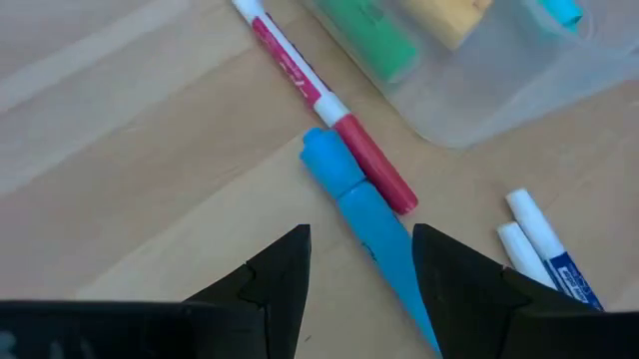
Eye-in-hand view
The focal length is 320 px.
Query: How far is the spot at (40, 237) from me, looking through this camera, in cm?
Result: 12.5 centimetres
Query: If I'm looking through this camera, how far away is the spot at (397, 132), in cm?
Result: 14.7 centimetres
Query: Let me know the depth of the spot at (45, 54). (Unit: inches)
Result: 5.5 inches
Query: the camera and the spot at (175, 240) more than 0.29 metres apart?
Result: no
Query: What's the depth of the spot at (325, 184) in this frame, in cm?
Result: 12.9 centimetres
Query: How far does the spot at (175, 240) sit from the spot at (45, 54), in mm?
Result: 101 millimetres
